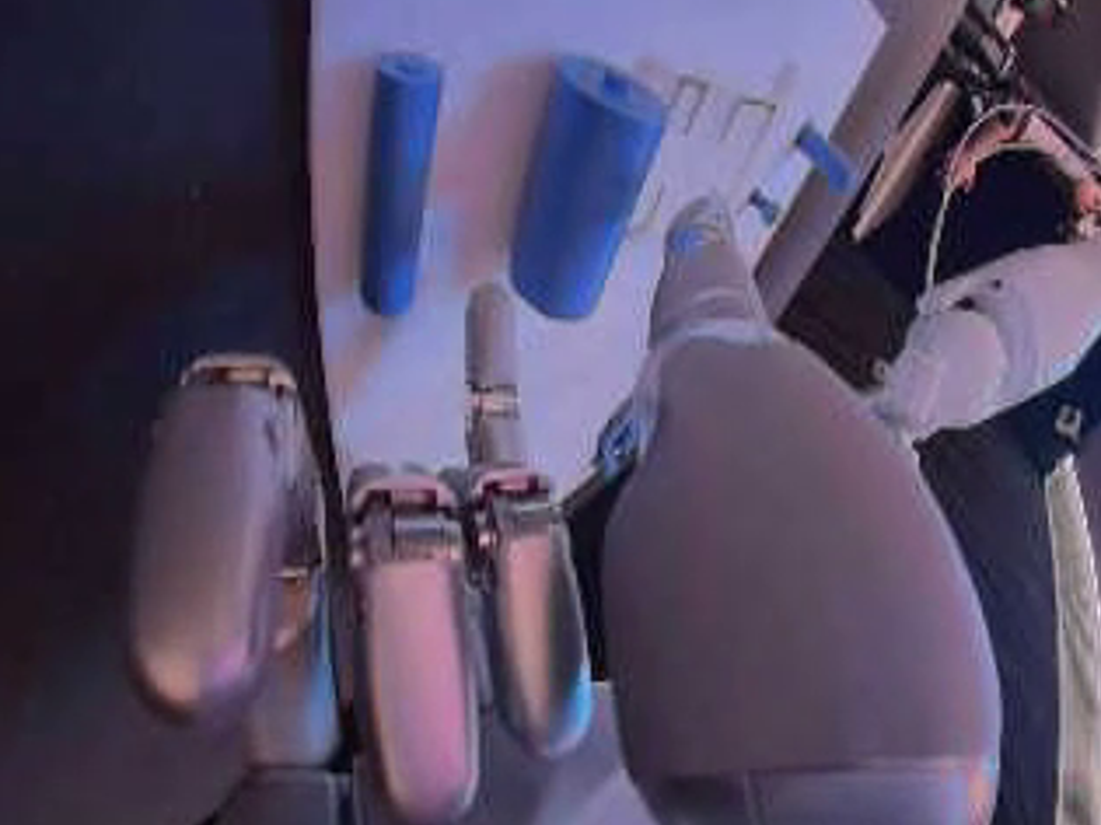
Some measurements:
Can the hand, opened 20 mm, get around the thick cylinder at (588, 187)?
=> No
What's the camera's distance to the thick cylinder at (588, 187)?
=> 0.123 m
